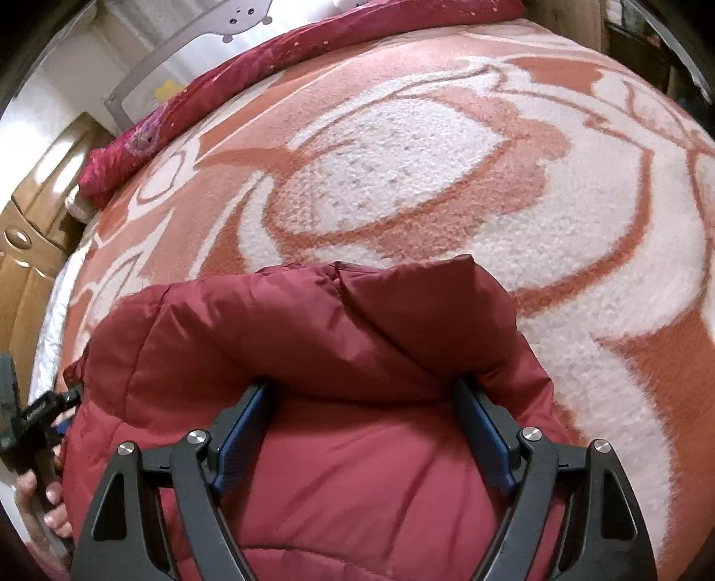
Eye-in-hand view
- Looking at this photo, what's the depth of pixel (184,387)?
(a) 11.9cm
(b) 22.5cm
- (a) 11.9cm
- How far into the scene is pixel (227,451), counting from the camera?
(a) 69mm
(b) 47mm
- (a) 69mm
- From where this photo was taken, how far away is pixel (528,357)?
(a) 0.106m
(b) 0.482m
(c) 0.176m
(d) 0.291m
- (a) 0.106m
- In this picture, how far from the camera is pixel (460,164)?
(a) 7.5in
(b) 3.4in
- (a) 7.5in
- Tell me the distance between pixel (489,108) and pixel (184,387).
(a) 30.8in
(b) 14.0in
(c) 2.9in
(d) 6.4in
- (b) 14.0in
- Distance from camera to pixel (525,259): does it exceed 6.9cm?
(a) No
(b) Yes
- (b) Yes
